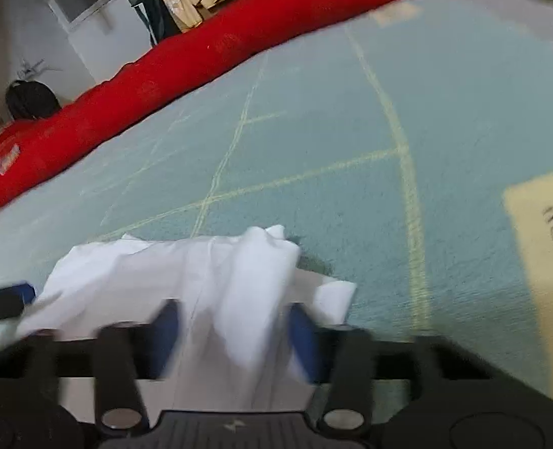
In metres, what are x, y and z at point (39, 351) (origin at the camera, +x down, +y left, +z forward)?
(0.029, 0.052, 0.069)

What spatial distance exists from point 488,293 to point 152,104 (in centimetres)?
73.1

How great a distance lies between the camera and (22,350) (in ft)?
0.228

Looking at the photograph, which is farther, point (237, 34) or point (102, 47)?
point (102, 47)

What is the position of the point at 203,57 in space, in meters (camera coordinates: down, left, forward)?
(-0.323, 0.135, 0.674)

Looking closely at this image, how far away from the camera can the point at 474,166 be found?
207mm

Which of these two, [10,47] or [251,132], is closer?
[251,132]

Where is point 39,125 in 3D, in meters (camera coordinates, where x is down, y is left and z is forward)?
(-0.330, 0.769, 1.039)

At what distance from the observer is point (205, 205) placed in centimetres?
31.3

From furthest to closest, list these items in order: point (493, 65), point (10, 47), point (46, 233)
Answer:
point (10, 47), point (46, 233), point (493, 65)

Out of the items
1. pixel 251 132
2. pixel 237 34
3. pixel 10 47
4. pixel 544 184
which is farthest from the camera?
pixel 10 47

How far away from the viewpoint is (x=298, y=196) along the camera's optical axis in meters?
0.265

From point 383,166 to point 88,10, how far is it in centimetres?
261.9

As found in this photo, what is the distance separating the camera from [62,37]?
2.087 m

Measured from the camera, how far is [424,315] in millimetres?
155

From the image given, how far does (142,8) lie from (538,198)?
6.692 ft

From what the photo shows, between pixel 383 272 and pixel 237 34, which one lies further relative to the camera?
pixel 237 34

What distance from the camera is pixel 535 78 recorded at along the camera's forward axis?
0.242m

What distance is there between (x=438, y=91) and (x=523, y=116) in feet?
0.291

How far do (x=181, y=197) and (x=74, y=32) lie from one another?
8.398 feet

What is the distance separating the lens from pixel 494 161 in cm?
20.2

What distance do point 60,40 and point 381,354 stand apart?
2.797 meters

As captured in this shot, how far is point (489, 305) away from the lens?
143 mm
